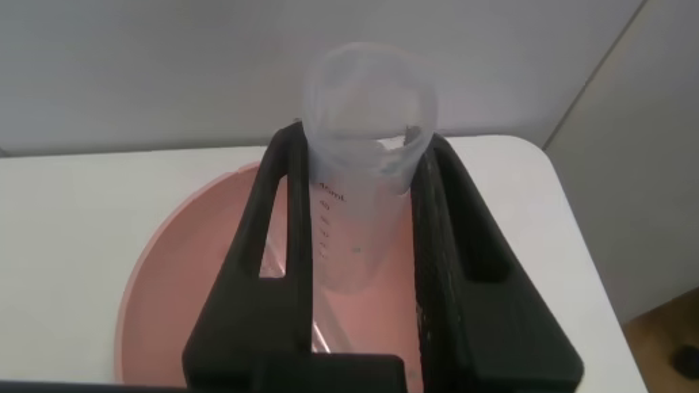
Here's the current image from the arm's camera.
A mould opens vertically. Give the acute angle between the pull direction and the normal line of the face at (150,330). Approximately 71°
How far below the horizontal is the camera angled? Approximately 60°
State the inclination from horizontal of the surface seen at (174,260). Approximately 72°
